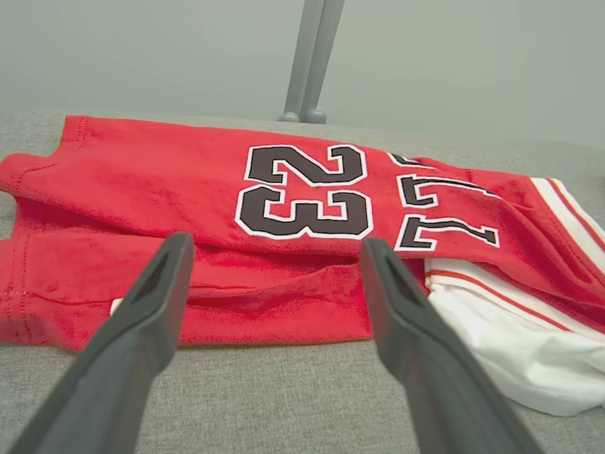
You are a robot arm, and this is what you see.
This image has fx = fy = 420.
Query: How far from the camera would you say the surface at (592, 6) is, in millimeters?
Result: 768
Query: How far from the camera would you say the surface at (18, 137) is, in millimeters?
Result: 296
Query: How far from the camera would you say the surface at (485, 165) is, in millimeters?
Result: 433
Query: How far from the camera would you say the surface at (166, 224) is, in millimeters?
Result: 225
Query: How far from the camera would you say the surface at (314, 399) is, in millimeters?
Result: 192
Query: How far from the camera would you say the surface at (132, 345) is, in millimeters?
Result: 70
